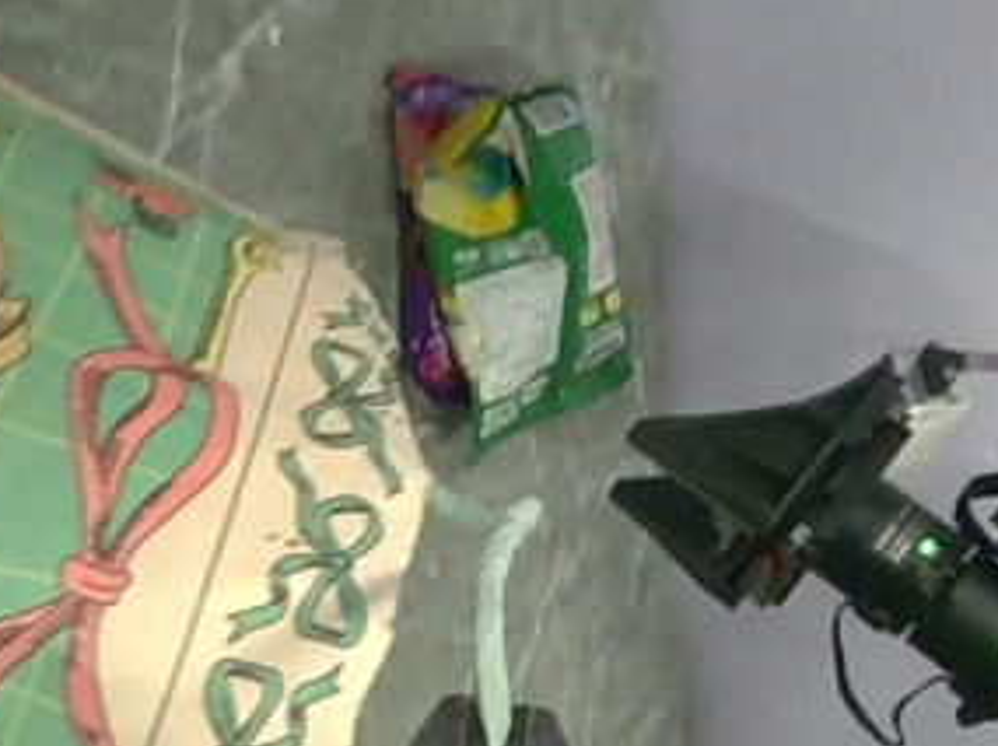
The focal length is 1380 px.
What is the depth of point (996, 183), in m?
0.798
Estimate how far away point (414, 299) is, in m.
0.635
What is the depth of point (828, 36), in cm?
83.8
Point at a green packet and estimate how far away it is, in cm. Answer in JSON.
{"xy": [513, 197], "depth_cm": 63.5}
